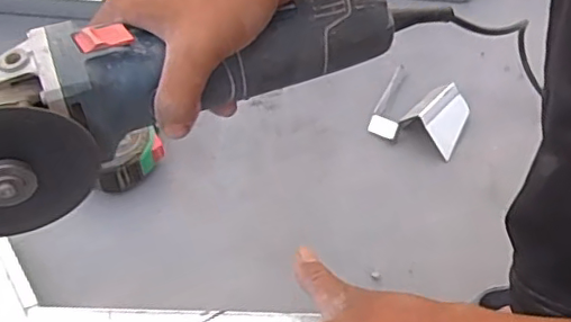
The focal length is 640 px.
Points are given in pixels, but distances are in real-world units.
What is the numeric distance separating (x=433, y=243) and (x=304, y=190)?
12.0 centimetres

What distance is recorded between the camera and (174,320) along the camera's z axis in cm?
45.4

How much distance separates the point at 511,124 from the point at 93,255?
43.1cm

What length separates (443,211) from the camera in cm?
55.0

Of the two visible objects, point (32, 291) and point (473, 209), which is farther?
point (473, 209)

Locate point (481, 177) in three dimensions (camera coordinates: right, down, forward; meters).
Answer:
(0.178, 0.015, 0.574)

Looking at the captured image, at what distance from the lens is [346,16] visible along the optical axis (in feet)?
1.27

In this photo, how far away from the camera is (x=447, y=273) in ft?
1.71

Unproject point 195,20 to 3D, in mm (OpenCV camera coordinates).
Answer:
(-47, -74, 335)

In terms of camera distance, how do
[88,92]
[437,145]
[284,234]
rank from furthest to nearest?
1. [437,145]
2. [284,234]
3. [88,92]

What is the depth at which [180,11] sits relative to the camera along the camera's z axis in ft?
1.12

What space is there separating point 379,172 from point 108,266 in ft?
0.81

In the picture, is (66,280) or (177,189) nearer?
(66,280)

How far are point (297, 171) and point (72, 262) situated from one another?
0.673 ft

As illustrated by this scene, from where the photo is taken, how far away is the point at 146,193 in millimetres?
551

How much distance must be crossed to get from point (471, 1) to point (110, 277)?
50.8cm

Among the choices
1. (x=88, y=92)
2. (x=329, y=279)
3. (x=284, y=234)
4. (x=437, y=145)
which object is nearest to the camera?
(x=88, y=92)

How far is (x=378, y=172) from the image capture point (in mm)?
582

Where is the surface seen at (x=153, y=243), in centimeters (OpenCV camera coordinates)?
(-10.4, 6.5, 51.2)

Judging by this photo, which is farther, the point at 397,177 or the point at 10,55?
the point at 397,177

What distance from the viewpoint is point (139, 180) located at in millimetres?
559

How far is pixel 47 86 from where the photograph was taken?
1.093 ft

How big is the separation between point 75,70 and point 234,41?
3.33 inches
